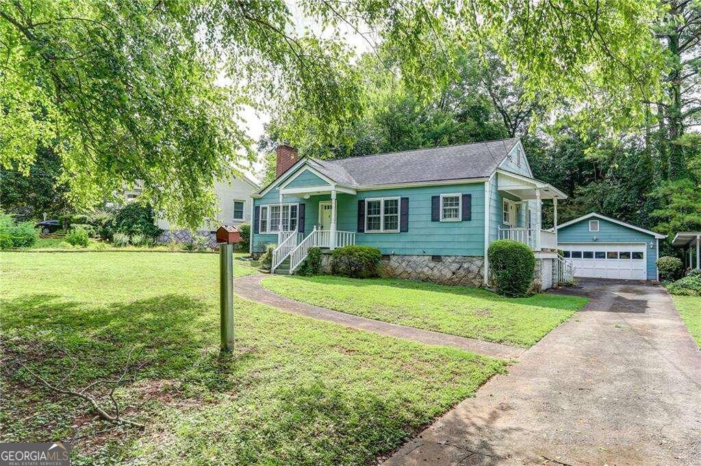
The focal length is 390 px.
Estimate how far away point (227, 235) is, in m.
5.121
